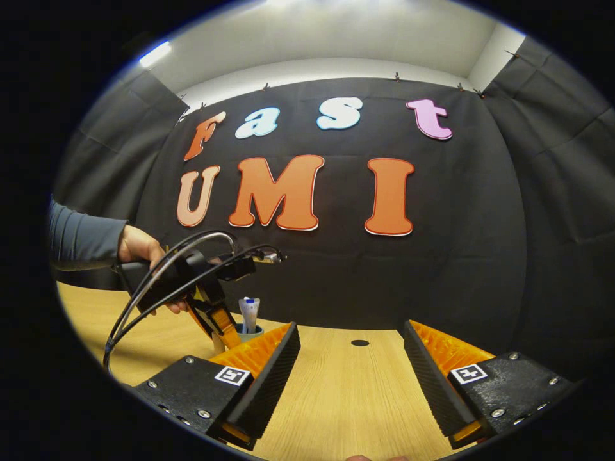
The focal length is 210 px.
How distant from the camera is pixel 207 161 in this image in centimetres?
91.2

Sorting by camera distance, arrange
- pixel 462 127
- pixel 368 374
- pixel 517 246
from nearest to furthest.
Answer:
1. pixel 368 374
2. pixel 517 246
3. pixel 462 127

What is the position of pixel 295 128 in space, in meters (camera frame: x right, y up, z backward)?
(-0.072, 0.492, -0.779)

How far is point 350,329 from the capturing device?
61.3cm

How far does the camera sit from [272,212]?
747 millimetres

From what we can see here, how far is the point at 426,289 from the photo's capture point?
55.1 centimetres

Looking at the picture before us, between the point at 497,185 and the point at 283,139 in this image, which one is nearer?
the point at 497,185

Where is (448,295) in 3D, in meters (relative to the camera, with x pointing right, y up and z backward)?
(0.452, -0.246, -0.521)

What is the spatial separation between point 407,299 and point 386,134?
683 mm

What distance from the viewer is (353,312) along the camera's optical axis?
2.023 feet

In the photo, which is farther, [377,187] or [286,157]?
[286,157]

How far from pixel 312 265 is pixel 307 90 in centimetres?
94.4

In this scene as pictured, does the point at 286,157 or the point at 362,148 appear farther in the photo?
the point at 286,157

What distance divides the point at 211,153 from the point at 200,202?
29.4cm

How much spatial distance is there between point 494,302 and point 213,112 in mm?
1820

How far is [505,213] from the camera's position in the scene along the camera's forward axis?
47.5 cm

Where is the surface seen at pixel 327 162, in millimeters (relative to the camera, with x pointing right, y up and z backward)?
(63, 282, -707)

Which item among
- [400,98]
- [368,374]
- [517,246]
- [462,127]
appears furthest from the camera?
[400,98]

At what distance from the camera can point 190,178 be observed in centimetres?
93.5

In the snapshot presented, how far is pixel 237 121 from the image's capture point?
2.970 feet

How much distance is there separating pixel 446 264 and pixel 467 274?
94 millimetres

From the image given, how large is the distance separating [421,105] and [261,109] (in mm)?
773

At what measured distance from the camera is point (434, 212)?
0.573 metres
